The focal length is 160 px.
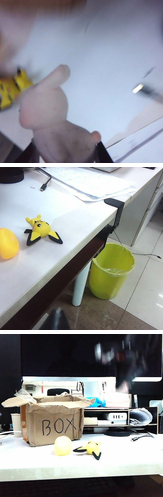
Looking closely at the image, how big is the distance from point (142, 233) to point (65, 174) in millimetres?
1372

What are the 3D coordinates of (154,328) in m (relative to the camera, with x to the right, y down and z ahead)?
(0.428, 0.468, 0.987)

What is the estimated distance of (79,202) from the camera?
1.420 ft

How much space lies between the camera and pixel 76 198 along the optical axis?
449 mm

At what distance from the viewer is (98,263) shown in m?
1.11

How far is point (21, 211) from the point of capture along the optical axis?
36.6 centimetres

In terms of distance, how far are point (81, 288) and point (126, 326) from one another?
0.35 meters

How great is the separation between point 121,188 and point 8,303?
0.48 m

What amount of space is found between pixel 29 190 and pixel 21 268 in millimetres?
292

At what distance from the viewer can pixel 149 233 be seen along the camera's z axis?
5.819ft

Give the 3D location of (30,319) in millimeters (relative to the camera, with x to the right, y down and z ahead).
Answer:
(-88, 121, 279)

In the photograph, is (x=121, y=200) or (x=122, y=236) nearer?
(x=121, y=200)

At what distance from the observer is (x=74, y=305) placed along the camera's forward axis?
1018 millimetres

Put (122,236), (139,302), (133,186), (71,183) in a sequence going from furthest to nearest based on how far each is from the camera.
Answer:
(122,236) > (139,302) > (133,186) > (71,183)

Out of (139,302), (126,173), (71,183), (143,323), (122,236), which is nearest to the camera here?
(71,183)

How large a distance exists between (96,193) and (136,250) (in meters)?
1.16

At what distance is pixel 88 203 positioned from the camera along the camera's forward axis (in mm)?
437

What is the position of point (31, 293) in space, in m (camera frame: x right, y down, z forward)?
(-0.070, 0.063, 0.227)

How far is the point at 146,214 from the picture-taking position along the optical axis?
4.529 ft

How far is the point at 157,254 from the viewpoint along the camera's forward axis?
4.992 ft

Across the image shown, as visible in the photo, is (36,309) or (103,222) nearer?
(36,309)

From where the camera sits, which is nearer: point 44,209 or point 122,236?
point 44,209
